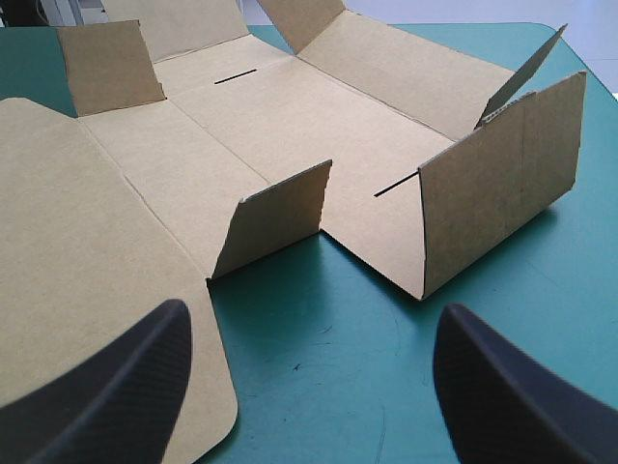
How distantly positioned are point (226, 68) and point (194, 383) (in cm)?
42.6

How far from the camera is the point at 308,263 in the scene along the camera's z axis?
35.2cm

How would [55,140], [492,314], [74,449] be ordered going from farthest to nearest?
[55,140] → [492,314] → [74,449]

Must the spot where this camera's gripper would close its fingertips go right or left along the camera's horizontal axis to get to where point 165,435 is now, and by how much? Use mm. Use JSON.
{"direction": "left", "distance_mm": 33}

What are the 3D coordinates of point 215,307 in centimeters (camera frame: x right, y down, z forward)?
(-6.2, 6.7, 32.4)

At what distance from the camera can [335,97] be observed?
0.541m

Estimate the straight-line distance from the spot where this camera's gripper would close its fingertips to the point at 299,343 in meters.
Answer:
0.186

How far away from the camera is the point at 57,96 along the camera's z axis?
55.1cm

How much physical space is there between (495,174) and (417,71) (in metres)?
0.251

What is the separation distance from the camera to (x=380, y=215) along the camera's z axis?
389 millimetres

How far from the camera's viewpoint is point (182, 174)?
438mm

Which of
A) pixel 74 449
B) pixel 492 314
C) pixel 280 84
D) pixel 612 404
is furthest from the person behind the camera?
pixel 280 84

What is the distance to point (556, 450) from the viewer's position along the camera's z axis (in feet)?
0.219

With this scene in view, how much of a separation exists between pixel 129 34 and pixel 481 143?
1.219ft

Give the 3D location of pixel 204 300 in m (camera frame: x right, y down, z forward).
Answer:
(-0.071, 0.062, 0.328)

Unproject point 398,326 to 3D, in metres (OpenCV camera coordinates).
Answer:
(0.059, 0.075, 0.309)

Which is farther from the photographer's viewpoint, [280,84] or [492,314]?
[280,84]

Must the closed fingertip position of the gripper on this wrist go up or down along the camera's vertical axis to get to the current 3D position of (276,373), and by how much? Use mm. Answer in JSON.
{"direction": "down", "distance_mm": 66}

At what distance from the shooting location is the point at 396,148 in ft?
1.515

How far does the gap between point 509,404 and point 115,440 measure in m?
0.066

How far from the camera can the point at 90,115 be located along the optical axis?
0.518m

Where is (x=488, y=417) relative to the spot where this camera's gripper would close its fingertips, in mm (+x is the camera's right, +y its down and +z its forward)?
(33, 7, -31)

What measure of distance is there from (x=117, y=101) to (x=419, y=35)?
0.416m

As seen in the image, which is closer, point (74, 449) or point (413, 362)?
point (74, 449)

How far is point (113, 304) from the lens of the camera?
0.327 metres

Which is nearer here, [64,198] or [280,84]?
[64,198]

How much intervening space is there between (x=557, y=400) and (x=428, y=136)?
419 millimetres
